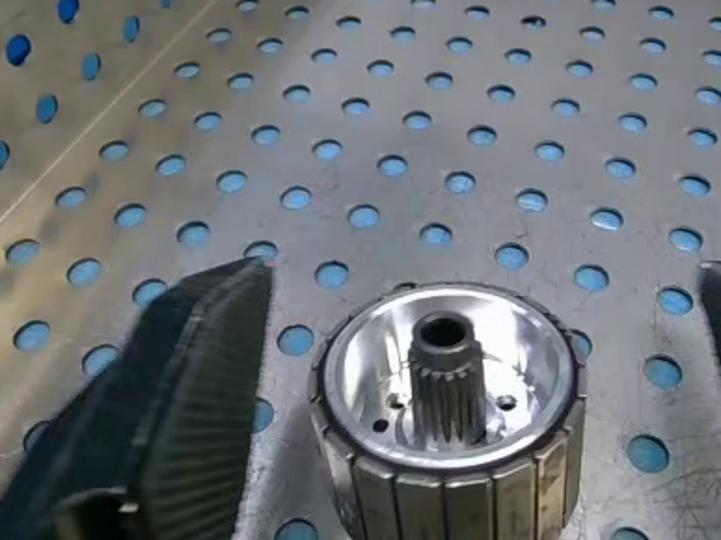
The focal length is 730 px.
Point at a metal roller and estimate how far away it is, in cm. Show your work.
Position in the image: (448, 390)
Endpoints: (317, 433), (580, 433)
Apparent span = 580 - 317 = 263 px
Real span ~ 3.5 cm
Distance from the camera = focal length * real span / apparent span = 730 * 3.5 / 263 = 9.7 cm
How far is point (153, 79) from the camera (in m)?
0.18
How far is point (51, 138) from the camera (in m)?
0.16
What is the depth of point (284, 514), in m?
0.11
